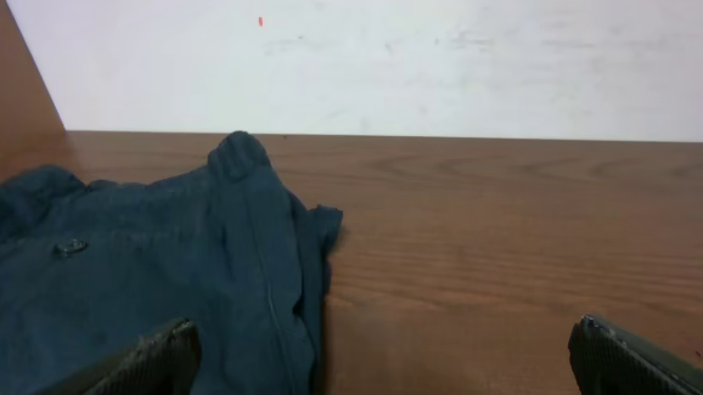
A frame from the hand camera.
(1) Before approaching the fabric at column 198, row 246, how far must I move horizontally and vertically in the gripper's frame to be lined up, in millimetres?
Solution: left 134 millimetres; down 82 millimetres
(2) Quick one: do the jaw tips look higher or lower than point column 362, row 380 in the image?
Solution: higher
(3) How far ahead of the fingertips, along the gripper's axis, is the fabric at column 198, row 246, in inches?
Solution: 6.5 inches
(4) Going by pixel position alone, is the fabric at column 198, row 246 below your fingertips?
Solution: no
